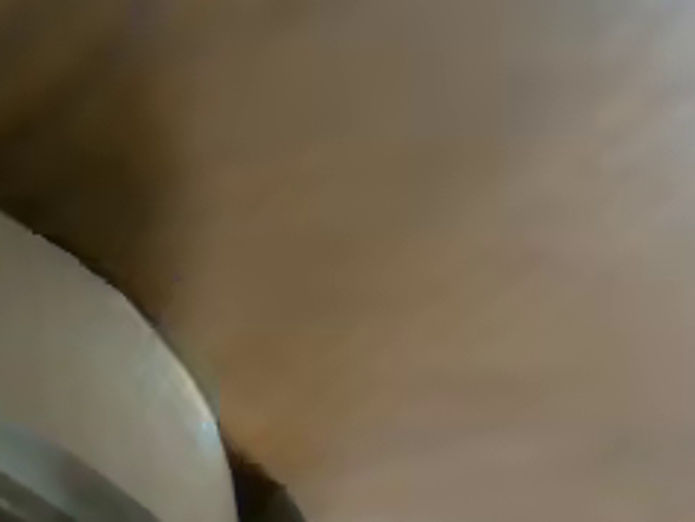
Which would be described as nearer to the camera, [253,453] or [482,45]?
[482,45]

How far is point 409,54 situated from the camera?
0.238 ft

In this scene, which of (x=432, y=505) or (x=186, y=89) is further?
(x=432, y=505)

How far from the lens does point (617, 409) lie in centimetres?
9.1

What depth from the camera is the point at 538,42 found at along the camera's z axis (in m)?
0.072

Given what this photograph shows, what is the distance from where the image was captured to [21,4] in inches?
2.75

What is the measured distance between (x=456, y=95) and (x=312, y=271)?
20 mm

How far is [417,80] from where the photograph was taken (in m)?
0.074

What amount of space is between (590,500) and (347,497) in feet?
0.076

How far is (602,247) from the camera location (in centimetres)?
8.2

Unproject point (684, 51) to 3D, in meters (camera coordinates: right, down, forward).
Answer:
(0.024, -0.016, 0.073)

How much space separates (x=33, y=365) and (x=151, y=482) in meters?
0.012

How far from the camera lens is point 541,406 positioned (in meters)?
0.091

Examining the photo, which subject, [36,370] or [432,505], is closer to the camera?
[36,370]

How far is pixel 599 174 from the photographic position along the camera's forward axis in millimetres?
78

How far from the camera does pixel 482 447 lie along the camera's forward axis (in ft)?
0.306

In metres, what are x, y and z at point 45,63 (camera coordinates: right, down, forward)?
(-0.024, -0.016, 0.072)

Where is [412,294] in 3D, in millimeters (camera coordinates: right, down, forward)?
(5, 3, 84)

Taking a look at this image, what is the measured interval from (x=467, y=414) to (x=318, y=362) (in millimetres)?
15
